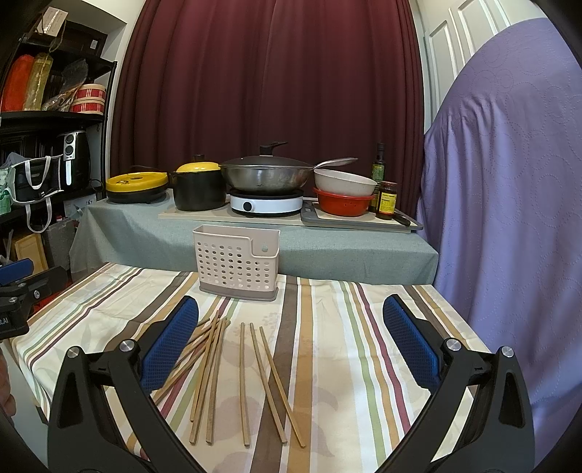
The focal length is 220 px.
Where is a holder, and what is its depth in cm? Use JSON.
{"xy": [236, 264], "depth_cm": 46.0}
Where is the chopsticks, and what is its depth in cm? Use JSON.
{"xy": [242, 371], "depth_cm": 28.8}
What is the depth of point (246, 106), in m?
1.018
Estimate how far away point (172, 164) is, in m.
1.080
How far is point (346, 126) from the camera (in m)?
0.993
